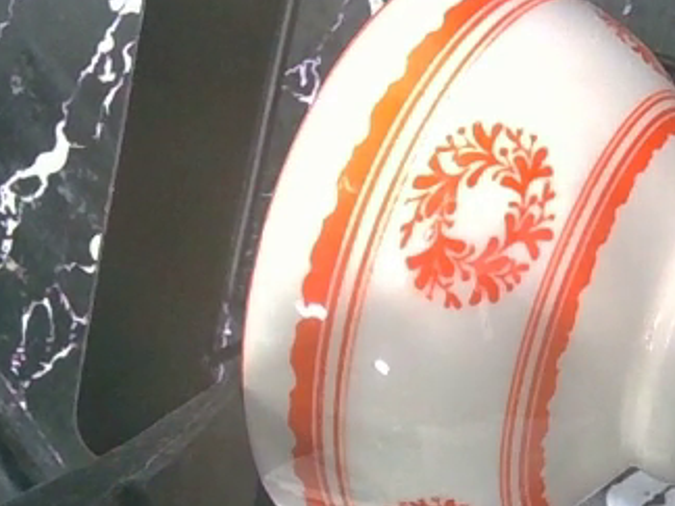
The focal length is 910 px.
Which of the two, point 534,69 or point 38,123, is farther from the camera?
point 38,123

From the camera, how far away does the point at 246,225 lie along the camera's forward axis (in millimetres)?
270

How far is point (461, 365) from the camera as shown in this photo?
12.6 centimetres

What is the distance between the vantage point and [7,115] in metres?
0.328

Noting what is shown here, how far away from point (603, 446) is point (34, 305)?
0.249m

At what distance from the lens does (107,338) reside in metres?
0.221

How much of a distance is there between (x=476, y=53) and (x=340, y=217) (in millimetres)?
32

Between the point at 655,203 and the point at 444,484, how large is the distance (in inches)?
2.09

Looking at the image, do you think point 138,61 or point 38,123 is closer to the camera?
point 138,61

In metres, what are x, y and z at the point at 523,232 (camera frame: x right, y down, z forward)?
(0.026, -0.003, 0.125)

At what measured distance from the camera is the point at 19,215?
0.333 meters

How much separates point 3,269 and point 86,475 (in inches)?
10.17

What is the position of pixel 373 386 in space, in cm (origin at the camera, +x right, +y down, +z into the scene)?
(0.6, 1.9, 12.8)

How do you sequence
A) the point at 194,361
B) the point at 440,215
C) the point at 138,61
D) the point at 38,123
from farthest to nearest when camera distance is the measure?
the point at 38,123, the point at 194,361, the point at 138,61, the point at 440,215

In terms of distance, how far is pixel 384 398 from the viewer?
129mm

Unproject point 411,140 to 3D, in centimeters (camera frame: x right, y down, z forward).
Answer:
(1.1, -1.6, 12.6)

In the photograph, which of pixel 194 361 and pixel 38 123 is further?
pixel 38 123

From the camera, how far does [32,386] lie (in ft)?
1.136

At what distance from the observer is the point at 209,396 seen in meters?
0.133

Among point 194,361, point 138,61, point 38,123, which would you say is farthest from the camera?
point 38,123

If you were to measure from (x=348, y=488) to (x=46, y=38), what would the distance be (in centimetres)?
22.4

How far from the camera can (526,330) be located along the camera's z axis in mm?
126

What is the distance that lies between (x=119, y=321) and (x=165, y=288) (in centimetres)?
1.5
